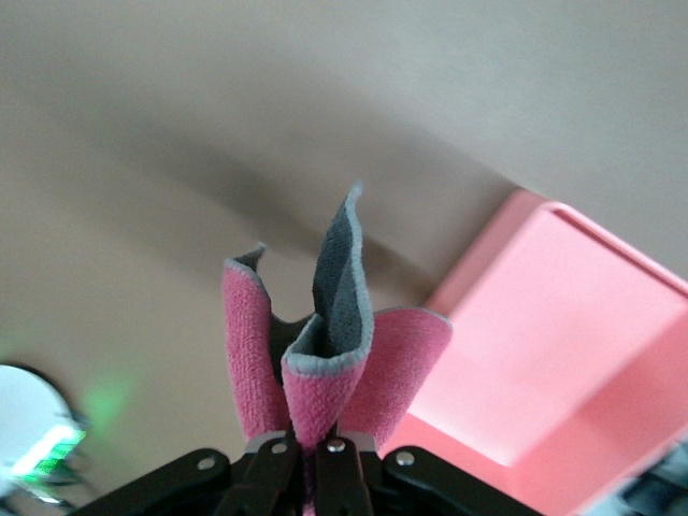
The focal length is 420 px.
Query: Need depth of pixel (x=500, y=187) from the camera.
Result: 0.417 meters
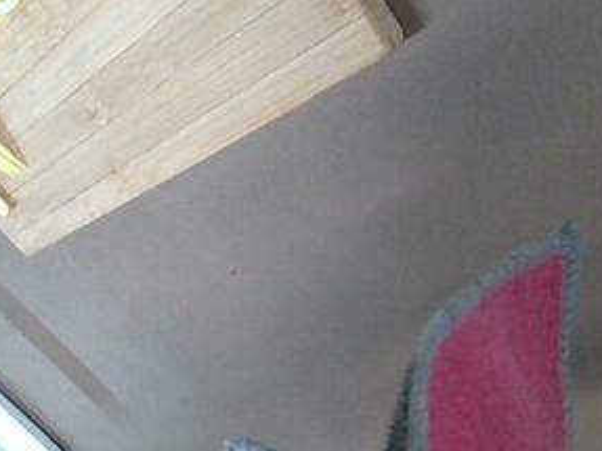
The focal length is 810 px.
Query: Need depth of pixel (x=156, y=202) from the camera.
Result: 0.499 meters
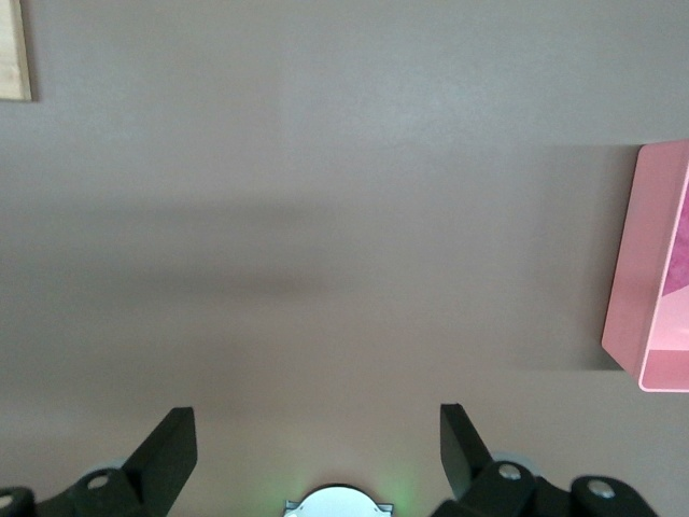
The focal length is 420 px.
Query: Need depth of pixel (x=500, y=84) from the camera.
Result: 0.535 meters
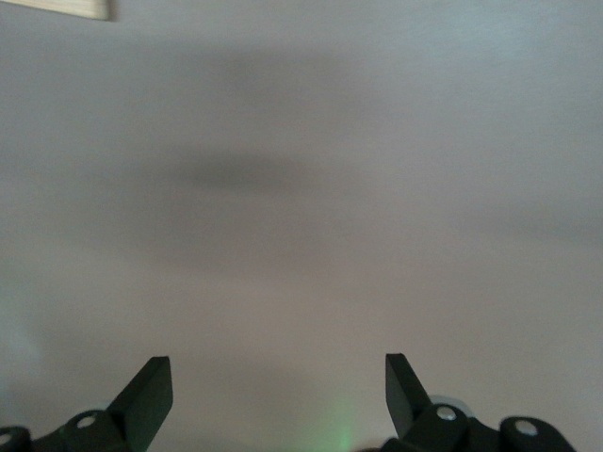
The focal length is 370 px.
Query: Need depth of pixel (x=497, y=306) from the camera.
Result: 0.455 meters
